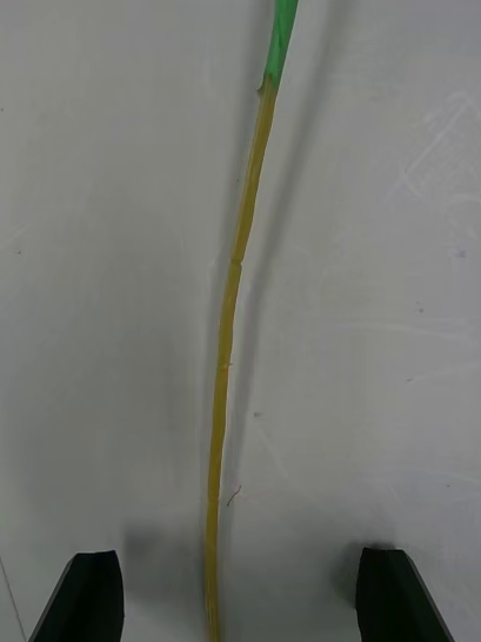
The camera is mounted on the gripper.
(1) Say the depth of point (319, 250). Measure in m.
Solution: 0.090 meters
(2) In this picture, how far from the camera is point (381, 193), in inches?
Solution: 3.4 inches
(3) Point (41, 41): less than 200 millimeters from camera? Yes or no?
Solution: Yes
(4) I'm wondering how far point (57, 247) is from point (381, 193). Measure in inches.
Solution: 2.6 inches
